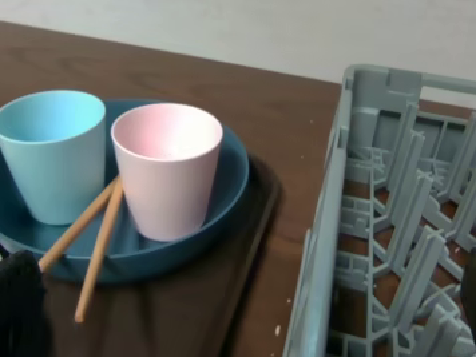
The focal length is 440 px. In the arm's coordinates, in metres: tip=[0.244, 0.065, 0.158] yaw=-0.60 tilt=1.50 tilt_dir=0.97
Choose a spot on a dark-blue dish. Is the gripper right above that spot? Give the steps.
Dark-blue dish: at (141, 257)
Going straight down, the gripper lands: below the image
Gap right in the image ≈ -0.057 m
Gap up in the image ≈ 0.128 m
Image right, in the arm's axes = (cos(yaw), sin(yaw)) = (cos(-0.60), sin(-0.60)) = (0.825, -0.565)
Image up, in the arm's axes = (-sin(yaw), cos(yaw)) = (0.565, 0.825)
Move = gap right · image right + gap up · image up = -0.057 · (0.825, -0.565) + 0.128 · (0.565, 0.825) = (0.025, 0.138) m
Goal = tip + move = (0.244, 0.065) + (0.025, 0.138) = (0.269, 0.203) m
Distance to move = √(0.025² + 0.138²) = 0.140 m
Lined up (within 0.02 m)? 0.140 ≥ 0.02, so no
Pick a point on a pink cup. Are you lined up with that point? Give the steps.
Pink cup: at (167, 135)
Going straight down, the gripper lands: below the image
Gap right in the image ≈ -0.054 m
Gap up in the image ≈ 0.219 m
Image right, in the arm's axes = (cos(yaw), sin(yaw)) = (cos(-0.60), sin(-0.60)) = (0.825, -0.565)
Image up, in the arm's axes = (-sin(yaw), cos(yaw)) = (0.565, 0.825)
Move = gap right · image right + gap up · image up = -0.054 · (0.825, -0.565) + 0.219 · (0.565, 0.825) = (0.079, 0.211) m
Goal = tip + move = (0.244, 0.065) + (0.079, 0.211) = (0.323, 0.276) m
Distance to move = √(0.079² + 0.211²) = 0.225 m
Lined up (within 0.02 m)? 0.225 ≥ 0.02, so no
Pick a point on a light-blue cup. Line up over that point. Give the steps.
Light-blue cup: at (48, 126)
Going straight down, the gripper lands: below the image
Gap right in the image ≈ -0.147 m
Gap up in the image ≈ 0.225 m
Image right, in the arm's axes = (cos(yaw), sin(yaw)) = (cos(-0.60), sin(-0.60)) = (0.825, -0.565)
Image up, in the arm's axes = (-sin(yaw), cos(yaw)) = (0.565, 0.825)
Move = gap right · image right + gap up · image up = -0.147 · (0.825, -0.565) + 0.225 · (0.565, 0.825) = (0.006, 0.269) m
Goal = tip + move = (0.244, 0.065) + (0.006, 0.269) = (0.250, 0.334) m
Distance to move = √(0.006² + 0.269²) = 0.269 m
Lined up before the move (within 0.02 m)? 0.269 ≥ 0.02, so no
